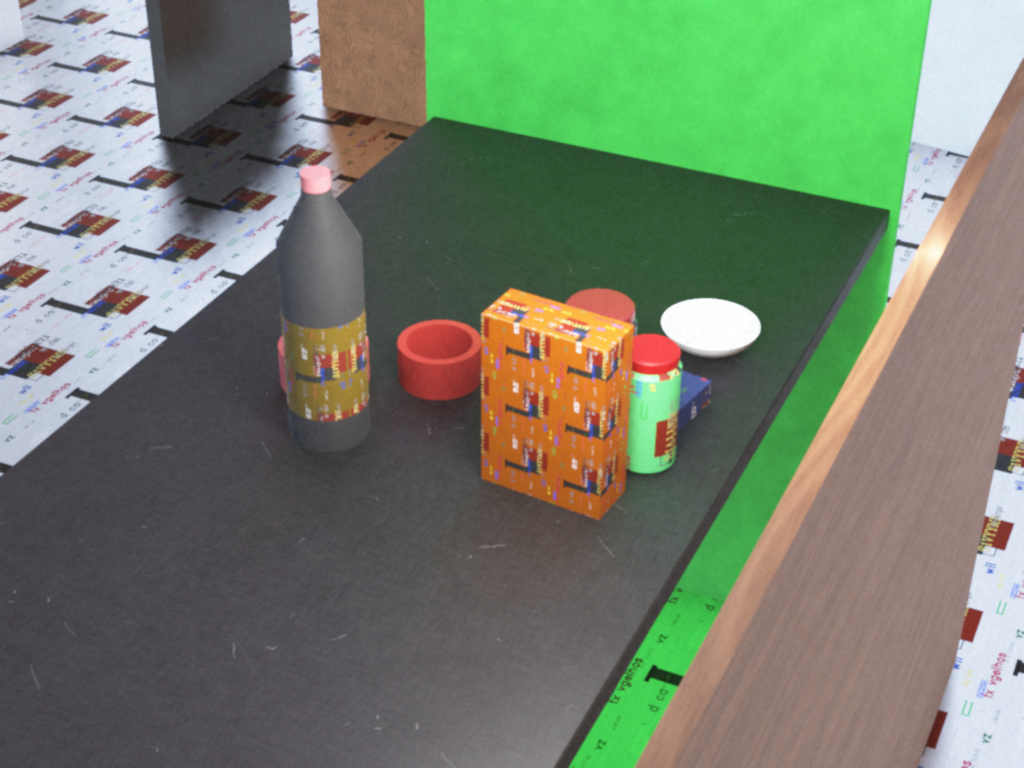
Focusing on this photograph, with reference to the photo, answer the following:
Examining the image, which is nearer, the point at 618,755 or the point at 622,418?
the point at 622,418

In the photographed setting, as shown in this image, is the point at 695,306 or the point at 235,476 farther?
the point at 695,306

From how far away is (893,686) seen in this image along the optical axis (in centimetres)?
191.7

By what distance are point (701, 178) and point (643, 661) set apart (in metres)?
0.777

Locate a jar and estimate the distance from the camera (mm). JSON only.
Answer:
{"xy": [653, 404], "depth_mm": 1764}

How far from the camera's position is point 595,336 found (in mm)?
1663

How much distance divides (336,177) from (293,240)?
2395 mm

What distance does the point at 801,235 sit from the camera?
7.443 ft

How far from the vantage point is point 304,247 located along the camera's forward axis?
5.645 ft

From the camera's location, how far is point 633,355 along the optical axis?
5.753 ft

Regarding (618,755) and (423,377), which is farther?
(618,755)

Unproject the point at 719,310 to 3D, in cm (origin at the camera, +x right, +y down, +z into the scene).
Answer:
(25.0, -8.8, 206.8)

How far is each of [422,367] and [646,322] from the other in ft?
1.034

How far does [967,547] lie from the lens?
2.384 metres

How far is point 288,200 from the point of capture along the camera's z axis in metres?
3.985

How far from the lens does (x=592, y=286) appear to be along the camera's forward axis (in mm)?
2151

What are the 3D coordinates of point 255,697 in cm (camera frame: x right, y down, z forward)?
(-22.9, 28.0, 153.3)

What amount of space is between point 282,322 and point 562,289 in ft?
1.532
